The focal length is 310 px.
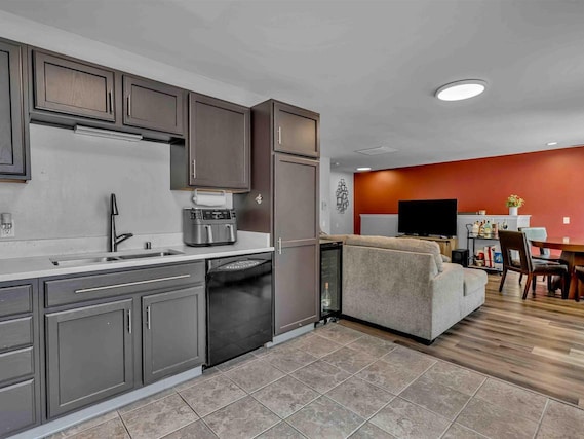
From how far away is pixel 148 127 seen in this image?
2300mm

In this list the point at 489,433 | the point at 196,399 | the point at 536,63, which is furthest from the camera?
the point at 536,63

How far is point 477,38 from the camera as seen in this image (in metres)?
2.18

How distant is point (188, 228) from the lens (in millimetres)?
2757

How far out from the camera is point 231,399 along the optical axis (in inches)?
79.3

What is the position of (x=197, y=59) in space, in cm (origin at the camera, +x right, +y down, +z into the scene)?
(-78, -132, 254)

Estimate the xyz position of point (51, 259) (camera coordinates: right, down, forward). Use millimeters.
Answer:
(-1569, 261, 2030)

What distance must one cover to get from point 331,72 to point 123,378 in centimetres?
282

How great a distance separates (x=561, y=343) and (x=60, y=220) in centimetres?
433

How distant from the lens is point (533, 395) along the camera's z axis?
2.02 m

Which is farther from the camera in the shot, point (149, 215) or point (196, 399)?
point (149, 215)

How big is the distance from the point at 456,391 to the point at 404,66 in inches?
99.5

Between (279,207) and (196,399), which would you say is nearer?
(196,399)

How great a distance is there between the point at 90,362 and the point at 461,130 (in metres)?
5.04

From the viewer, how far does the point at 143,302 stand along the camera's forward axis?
1989 millimetres

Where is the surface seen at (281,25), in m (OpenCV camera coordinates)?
(-0.07, -1.30, 2.06)

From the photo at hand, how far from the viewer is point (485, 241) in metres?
6.28

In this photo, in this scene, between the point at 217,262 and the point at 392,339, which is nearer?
the point at 217,262

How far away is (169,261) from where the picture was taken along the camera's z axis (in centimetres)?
209

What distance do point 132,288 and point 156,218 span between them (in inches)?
35.2

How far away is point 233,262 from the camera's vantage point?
2.44 meters

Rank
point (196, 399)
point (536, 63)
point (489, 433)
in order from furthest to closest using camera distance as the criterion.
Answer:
point (536, 63) → point (196, 399) → point (489, 433)

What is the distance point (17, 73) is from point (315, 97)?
2456mm
